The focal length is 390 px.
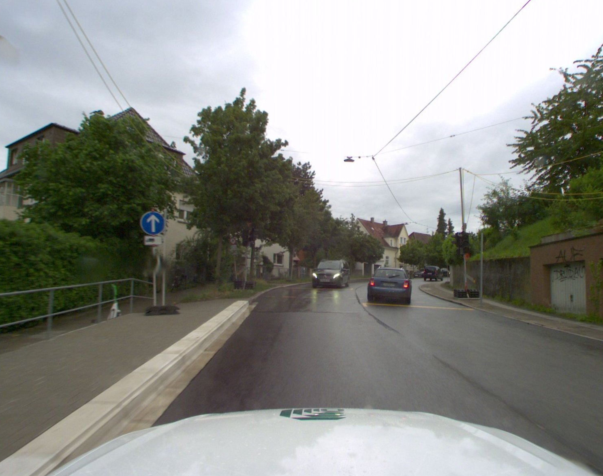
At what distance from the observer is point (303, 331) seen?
330 inches

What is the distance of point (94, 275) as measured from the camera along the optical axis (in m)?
13.1

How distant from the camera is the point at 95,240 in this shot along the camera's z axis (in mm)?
13716

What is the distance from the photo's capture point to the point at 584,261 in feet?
42.2

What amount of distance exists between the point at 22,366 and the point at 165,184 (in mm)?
14174

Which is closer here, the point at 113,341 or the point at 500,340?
the point at 113,341

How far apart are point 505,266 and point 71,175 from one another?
18659 millimetres

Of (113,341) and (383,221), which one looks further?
(383,221)

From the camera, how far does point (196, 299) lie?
1483cm

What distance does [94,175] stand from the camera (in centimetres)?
1503

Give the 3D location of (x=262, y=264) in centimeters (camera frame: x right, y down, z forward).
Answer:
(-412, 279, 4134)

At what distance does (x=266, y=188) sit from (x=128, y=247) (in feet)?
19.4

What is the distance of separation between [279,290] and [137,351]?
14.7 metres

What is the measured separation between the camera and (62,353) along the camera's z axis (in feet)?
18.0

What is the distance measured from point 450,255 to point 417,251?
36356 mm

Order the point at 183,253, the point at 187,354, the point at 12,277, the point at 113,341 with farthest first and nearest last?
the point at 183,253 → the point at 12,277 → the point at 113,341 → the point at 187,354

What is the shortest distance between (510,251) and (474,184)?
4.22 meters

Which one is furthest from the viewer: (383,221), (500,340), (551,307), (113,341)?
(383,221)

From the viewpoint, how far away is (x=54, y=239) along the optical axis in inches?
407

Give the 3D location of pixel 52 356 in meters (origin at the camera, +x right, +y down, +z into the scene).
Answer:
(-3.37, 1.59, 5.29)

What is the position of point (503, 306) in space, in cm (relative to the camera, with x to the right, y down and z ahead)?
(783, 263, 1497)

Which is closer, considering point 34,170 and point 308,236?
point 34,170

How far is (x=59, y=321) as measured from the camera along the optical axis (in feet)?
34.8
